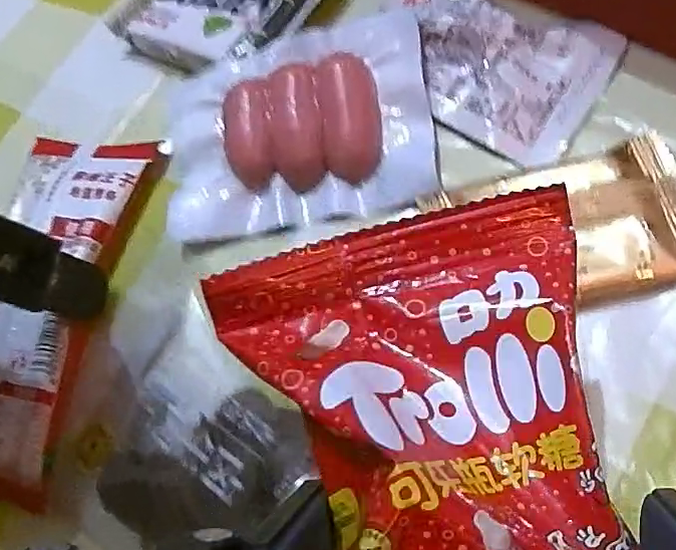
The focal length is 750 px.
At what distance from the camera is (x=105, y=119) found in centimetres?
28.4

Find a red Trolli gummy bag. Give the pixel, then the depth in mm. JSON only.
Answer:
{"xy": [470, 424], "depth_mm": 129}

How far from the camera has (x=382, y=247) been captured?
0.139 meters

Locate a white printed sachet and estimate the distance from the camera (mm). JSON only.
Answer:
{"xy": [521, 70], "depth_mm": 234}

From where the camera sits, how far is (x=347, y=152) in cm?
23.4

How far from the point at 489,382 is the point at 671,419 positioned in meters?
0.079

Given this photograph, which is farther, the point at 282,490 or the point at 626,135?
the point at 626,135

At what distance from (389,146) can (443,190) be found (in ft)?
0.077

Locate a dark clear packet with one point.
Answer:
(220, 444)

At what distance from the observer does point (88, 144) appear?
278mm

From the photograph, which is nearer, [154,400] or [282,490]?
[282,490]

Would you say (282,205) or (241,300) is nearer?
(241,300)

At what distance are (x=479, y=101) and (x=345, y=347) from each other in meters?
0.128

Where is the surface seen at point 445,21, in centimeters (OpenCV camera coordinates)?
(3.3, -8.5, 23.8)

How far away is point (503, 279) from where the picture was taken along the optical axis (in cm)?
13.6

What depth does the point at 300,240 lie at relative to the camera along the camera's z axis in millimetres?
236

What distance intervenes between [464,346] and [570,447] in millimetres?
26

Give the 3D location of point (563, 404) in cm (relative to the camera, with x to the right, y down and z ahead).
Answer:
(4.0, 2.3, 12.8)

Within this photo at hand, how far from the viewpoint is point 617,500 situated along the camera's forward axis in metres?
0.175

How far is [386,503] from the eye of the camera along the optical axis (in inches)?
5.00
